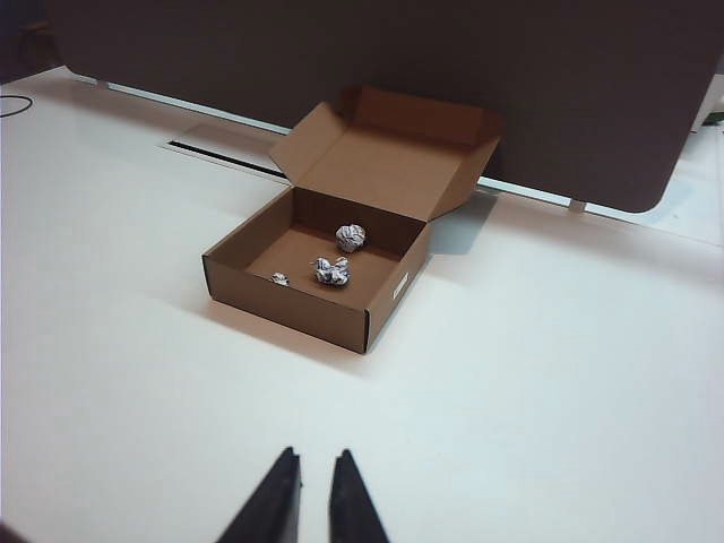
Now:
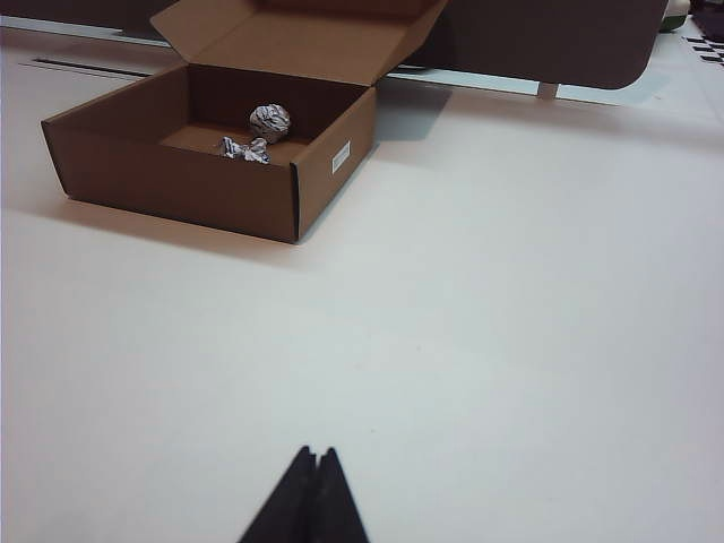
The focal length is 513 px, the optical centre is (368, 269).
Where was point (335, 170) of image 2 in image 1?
[396, 295]
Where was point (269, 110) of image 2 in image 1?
[351, 230]
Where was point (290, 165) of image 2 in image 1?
[364, 311]
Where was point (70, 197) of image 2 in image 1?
[213, 298]
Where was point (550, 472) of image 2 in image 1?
out of view
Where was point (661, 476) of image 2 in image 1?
out of view
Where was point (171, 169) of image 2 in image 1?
[286, 298]
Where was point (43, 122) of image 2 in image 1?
[203, 255]
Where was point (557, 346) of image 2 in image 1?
[529, 461]
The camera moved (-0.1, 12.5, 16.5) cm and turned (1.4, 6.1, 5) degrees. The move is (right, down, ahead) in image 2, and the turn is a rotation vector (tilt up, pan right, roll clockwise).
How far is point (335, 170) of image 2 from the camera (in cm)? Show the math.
In image 1: (396, 295)
Lens distortion: small
With the camera's turn undone = (396, 295) rotated by (-1.4, -6.1, -5) degrees = (344, 307)
Parallax in y = 307 − 170 = 137 px
Pixels from centre = 307 − 269 = 38 px
Depth = (focal length × move down − pixels from centre × move ahead) / parallax = (513 × 12.5 − 38 × 16.5) / 137 = (6412.5 − 627) / 137 = 5785.5 / 137 = 42.2 cm
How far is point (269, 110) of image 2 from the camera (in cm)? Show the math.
In image 1: (351, 230)
Lens distortion: small
With the camera's turn undone = (351, 230) rotated by (-1.4, -6.1, -5) degrees = (293, 246)
Parallax in y = 246 − 110 = 136 px
Pixels from centre = 246 − 269 = -23 px
Depth = (focal length × move down − pixels from centre × move ahead) / parallax = (513 × 12.5 − (-23) × 16.5) / 136 = (6412.5 − (-379.5)) / 136 = 6792 / 136 = 49.9 cm
